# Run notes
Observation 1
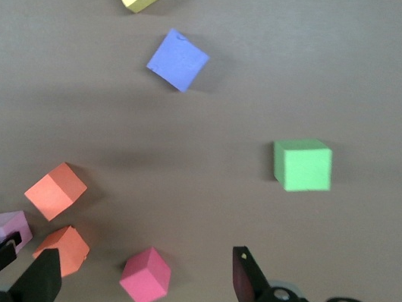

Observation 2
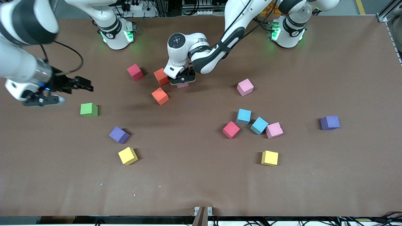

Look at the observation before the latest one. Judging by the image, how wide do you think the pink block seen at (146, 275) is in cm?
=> 8.6 centimetres.
